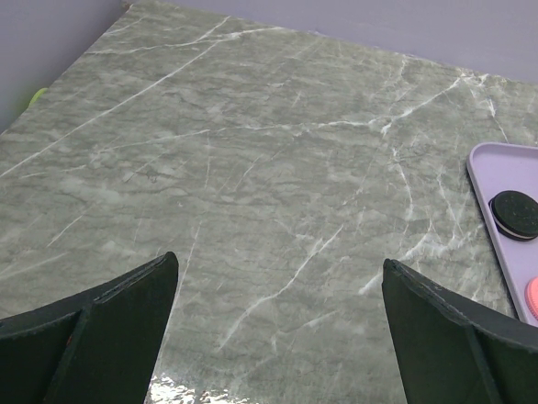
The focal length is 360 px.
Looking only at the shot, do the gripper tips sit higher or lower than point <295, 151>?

Lower.

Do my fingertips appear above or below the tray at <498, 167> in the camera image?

Below.

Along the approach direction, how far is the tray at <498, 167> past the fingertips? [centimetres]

~18.0 cm.

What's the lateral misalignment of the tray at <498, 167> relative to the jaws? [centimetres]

20.2 cm to the right.

